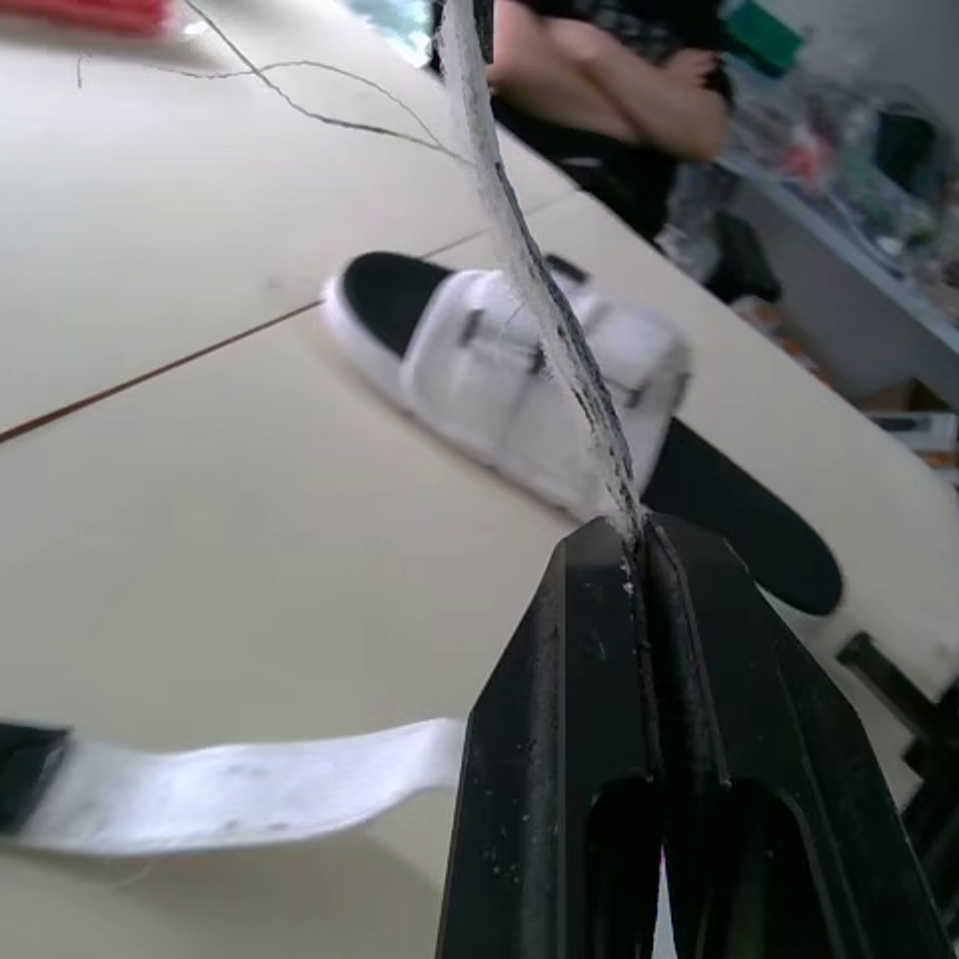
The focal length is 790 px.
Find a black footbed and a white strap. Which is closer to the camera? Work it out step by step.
Black footbed: at (808, 574), depth ≈ 34.0 cm
White strap: at (114, 800), depth ≈ 15.3 cm
Comparison: 15.3 < 34.0
Closer to the camera: white strap
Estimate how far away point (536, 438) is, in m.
0.279
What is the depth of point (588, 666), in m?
0.066
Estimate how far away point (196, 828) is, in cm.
15.4
